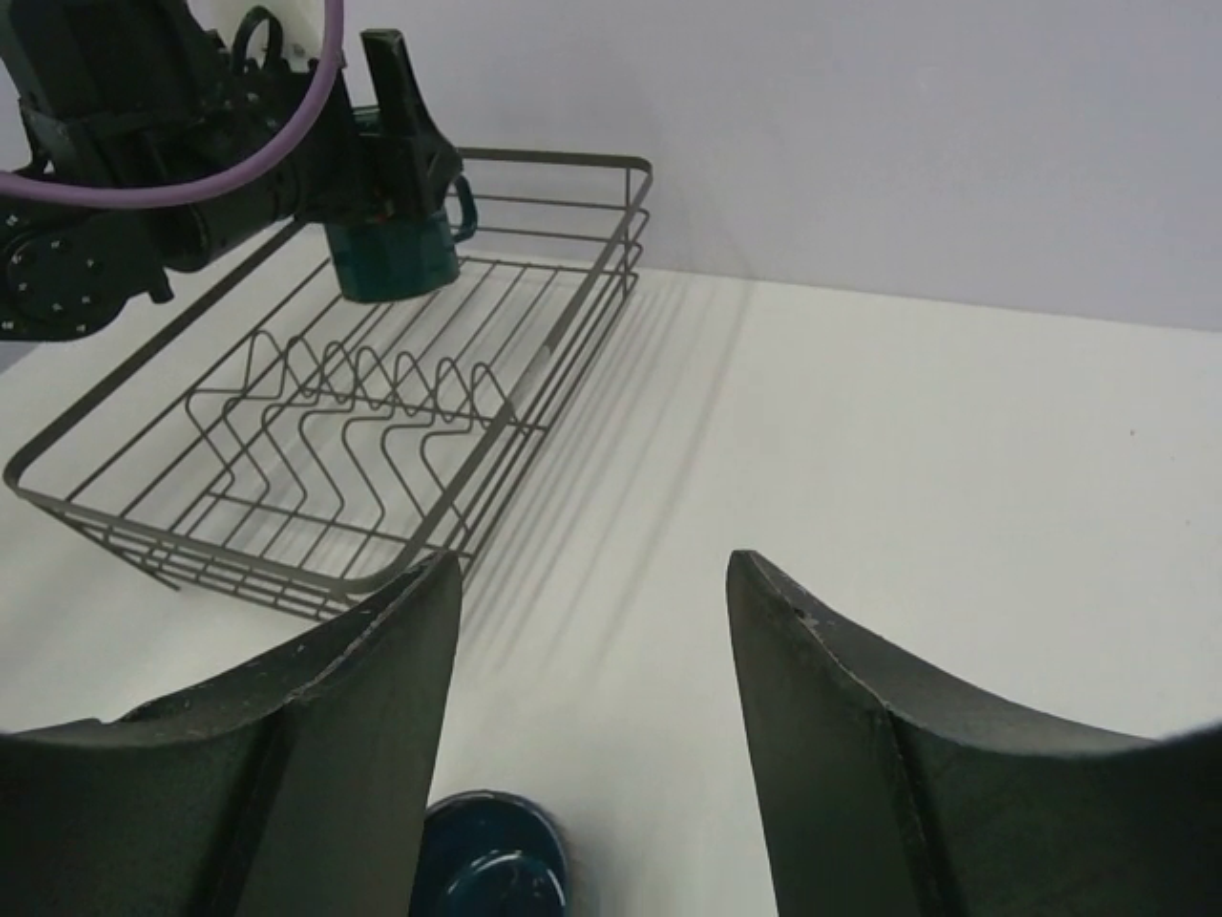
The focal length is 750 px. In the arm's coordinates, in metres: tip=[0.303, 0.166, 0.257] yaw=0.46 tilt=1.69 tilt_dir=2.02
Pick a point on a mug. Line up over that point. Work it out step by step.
Mug: pixel (392, 247)
Where the gripper would land: below the picture
Gap right in the picture ~ -0.142 m
Gap up in the picture ~ 0.342 m
Picture right, in the arm's axes = (cos(yaw), sin(yaw)) = (cos(0.46), sin(0.46)) = (0.896, 0.444)
Picture up, in the arm's axes = (-sin(yaw), cos(yaw)) = (-0.444, 0.896)
Move = gap right * picture right + gap up * picture up = -0.142 * (0.896, 0.444) + 0.342 * (-0.444, 0.896) = (-0.279, 0.243) m
New position = tip + move = (0.303, 0.166) + (-0.279, 0.243) = (0.024, 0.409) m
Length of the move = sqrt((-0.279)**2 + 0.243**2) = 0.370 m
Lined up to begin with (within 0.02 m)? 0.370 >= 0.02, so no
